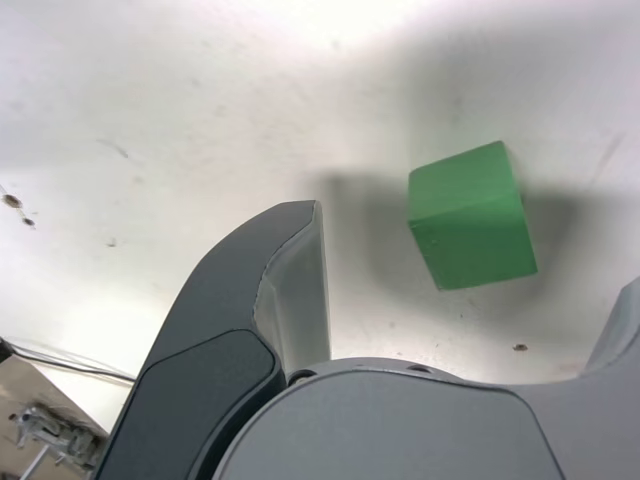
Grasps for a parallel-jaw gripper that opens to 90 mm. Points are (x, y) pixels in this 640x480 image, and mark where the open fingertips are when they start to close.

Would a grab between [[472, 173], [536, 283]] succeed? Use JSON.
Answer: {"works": false, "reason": "finger_hits_object"}

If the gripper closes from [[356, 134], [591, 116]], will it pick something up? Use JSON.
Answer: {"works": false, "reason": "slips"}

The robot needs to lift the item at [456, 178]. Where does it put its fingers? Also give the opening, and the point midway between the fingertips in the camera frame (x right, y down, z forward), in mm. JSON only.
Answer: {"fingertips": [[399, 221], [546, 183]], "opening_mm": 61, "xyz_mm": [65, -16, 168]}

